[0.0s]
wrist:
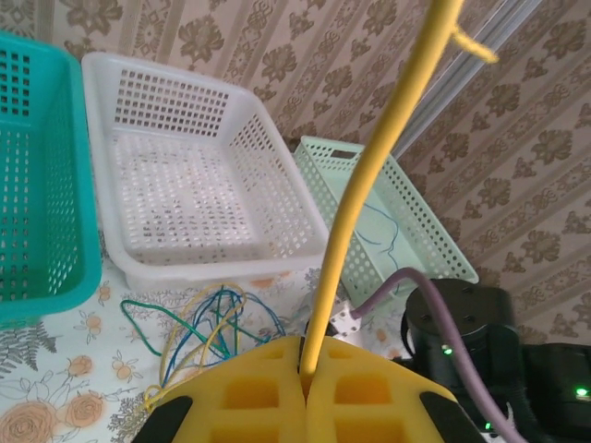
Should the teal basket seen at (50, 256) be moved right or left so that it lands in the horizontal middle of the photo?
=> Right.
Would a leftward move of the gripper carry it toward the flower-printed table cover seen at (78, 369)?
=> Yes.
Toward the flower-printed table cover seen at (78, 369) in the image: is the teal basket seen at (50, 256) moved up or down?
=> Down.
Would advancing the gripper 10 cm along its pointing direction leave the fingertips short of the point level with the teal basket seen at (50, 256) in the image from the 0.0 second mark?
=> Yes.
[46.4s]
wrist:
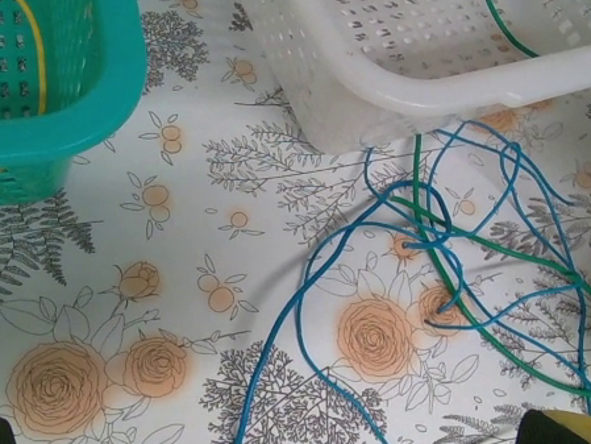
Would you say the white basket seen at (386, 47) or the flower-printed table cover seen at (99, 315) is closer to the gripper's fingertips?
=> The flower-printed table cover.
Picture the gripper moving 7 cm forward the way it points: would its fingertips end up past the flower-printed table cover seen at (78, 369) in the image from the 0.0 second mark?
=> No.
